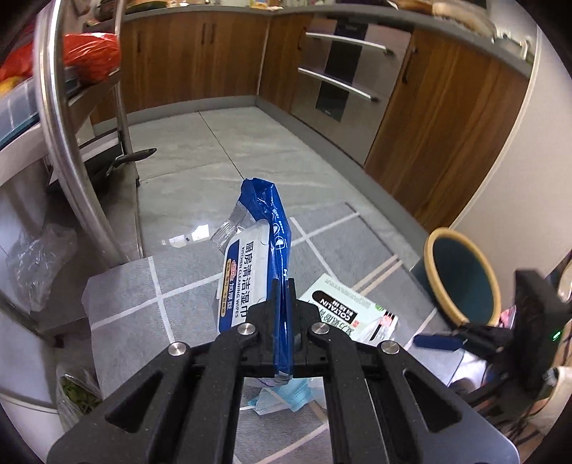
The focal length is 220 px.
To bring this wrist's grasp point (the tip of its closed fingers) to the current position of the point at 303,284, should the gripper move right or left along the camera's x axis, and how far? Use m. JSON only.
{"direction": "right", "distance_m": 0.030}

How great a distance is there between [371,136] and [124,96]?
1413mm

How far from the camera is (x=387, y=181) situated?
75.0 centimetres

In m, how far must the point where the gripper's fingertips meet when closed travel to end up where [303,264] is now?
0.205

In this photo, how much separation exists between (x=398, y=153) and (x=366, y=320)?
2.129 ft

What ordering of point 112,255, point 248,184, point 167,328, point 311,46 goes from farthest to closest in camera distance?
point 311,46 > point 112,255 > point 167,328 > point 248,184

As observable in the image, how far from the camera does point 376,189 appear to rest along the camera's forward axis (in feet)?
2.661

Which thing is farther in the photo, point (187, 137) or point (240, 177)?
point (187, 137)

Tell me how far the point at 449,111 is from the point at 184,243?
34.75 inches

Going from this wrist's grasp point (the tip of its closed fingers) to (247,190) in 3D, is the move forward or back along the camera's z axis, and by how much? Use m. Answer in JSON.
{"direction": "forward", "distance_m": 0.039}

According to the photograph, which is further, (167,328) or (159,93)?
(159,93)

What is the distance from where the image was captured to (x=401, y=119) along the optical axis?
1.968 feet

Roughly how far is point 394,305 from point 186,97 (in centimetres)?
154.5

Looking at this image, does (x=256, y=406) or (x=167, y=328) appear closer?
(x=256, y=406)

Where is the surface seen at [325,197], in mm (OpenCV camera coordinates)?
(163, -140, 832)

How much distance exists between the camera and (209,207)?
2.280 feet

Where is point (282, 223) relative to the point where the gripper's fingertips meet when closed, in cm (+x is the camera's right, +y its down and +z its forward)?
(0.0, -4.2, 1.6)

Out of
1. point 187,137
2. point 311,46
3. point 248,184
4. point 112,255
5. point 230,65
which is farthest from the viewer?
point 230,65

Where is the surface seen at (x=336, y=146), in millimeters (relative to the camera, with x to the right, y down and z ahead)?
(246, -400, 931)

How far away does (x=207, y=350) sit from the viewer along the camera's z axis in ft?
0.228

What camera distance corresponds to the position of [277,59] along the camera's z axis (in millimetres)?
1044

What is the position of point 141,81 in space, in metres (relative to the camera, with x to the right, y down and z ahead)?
(-0.862, -0.930, 0.887)

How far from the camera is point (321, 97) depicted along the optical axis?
2.917 feet

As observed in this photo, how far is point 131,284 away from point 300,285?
0.805 ft

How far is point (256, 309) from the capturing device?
0.092m

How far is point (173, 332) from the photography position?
22.7cm

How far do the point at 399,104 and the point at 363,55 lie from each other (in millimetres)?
261
